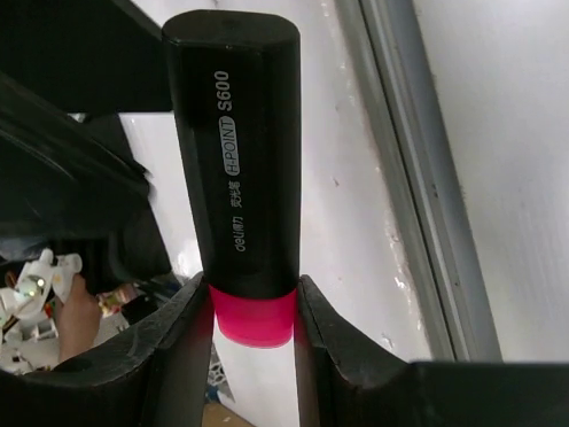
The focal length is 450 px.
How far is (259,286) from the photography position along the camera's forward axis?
0.408ft

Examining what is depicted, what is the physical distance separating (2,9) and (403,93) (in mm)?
207

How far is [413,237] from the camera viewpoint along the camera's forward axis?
294mm

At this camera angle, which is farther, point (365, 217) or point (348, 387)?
point (365, 217)

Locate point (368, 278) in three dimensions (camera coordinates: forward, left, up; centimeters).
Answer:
(33.5, -6.2, -4.8)

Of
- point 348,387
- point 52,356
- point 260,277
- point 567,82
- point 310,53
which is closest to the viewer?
point 348,387

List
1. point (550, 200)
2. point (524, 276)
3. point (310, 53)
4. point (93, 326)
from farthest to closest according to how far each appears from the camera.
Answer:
point (93, 326)
point (310, 53)
point (524, 276)
point (550, 200)

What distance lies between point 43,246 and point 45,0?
1.037 metres

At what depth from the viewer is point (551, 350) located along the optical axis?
0.236 meters

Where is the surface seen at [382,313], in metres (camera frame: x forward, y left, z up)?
(0.336, -0.073, -0.075)

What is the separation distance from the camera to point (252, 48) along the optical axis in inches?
2.91

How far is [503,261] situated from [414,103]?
0.099m

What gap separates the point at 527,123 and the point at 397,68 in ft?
0.266

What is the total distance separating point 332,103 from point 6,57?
0.219m

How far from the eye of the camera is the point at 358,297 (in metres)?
0.356

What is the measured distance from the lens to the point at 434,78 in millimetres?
243

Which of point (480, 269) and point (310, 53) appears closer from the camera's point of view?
point (480, 269)

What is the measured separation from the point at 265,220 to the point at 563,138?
162 mm

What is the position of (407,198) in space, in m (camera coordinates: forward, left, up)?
(0.291, -0.079, 0.010)

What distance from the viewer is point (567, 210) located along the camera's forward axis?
20.6 centimetres

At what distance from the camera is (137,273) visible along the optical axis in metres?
0.940

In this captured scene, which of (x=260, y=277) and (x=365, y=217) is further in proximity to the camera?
(x=365, y=217)

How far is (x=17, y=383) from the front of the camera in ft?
0.106
